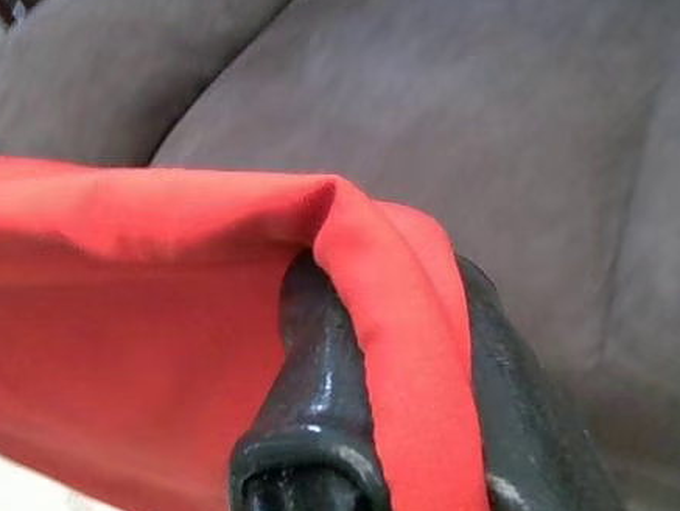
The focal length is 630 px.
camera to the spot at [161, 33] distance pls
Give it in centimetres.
about 74.3 centimetres
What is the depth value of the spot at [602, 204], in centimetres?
about 45.2 centimetres
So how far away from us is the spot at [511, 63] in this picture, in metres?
about 0.538 metres
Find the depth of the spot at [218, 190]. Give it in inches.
about 3.2 inches
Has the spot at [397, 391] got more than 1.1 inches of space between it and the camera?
yep
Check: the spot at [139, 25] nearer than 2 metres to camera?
yep
